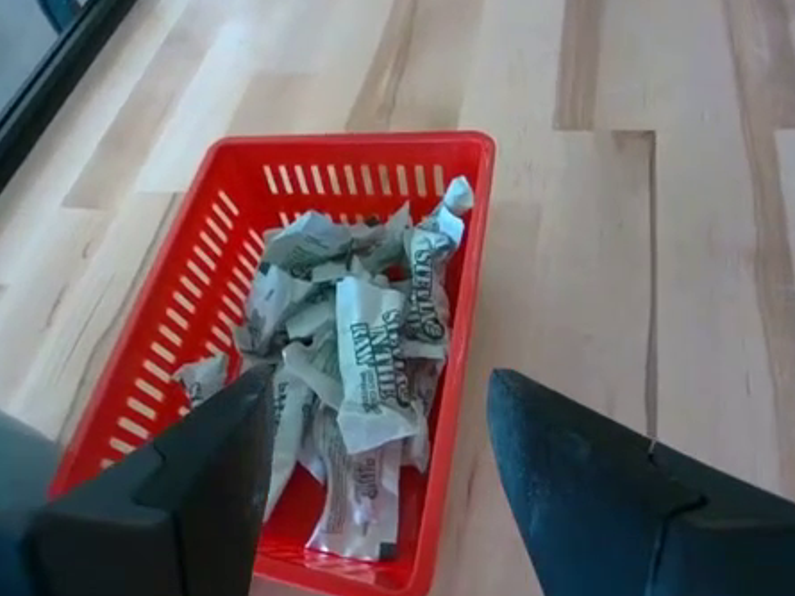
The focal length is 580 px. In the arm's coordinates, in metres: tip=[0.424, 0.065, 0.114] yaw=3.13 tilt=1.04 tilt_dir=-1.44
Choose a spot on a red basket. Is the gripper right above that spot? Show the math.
Red basket: at (460, 154)
Spot straight below the gripper: (434, 543)
Gap right in the image ≈ 0.027 m
Gap up in the image ≈ 0.113 m
Image right, in the arm's axes = (cos(yaw), sin(yaw)) = (cos(3.13), sin(3.13)) = (-1.000, 0.012)
Image up, in the arm's axes = (-sin(yaw), cos(yaw)) = (-0.012, -1.000)
Move = gap right × image right + gap up × image up = 0.027 × (-1.000, 0.012) + 0.113 × (-0.012, -1.000) = (-0.028, -0.113) m
Target = tip + move = (0.424, 0.065) + (-0.028, -0.113) = (0.396, -0.048) m
Length of the move = √((-0.028)² + (-0.113)²) = 0.116 m
Lined up (within 0.02 m)? 0.116 ≥ 0.02, so no
